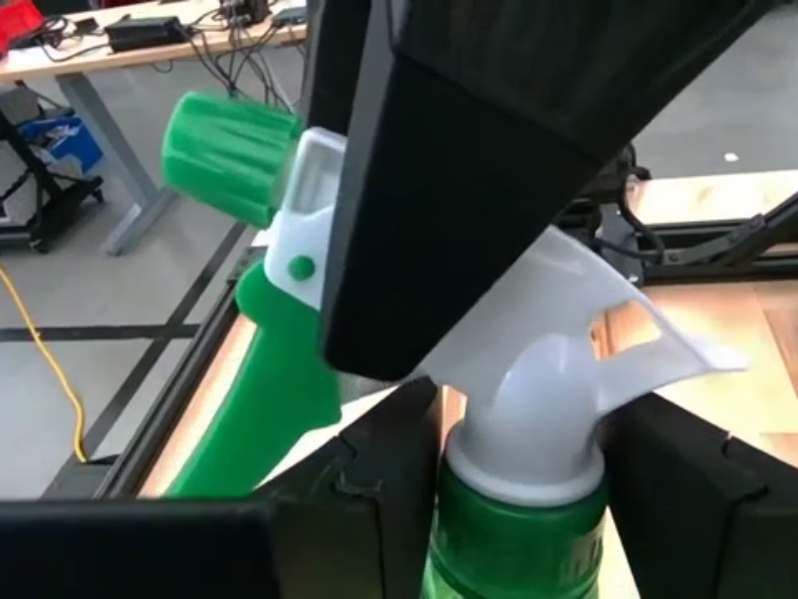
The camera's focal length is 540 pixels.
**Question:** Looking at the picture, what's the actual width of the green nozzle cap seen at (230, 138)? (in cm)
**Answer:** The span of the green nozzle cap seen at (230, 138) from edge to edge is 1.6 cm.

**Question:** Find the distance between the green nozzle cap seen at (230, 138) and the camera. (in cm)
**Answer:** The depth at the green nozzle cap seen at (230, 138) is 7.1 cm.

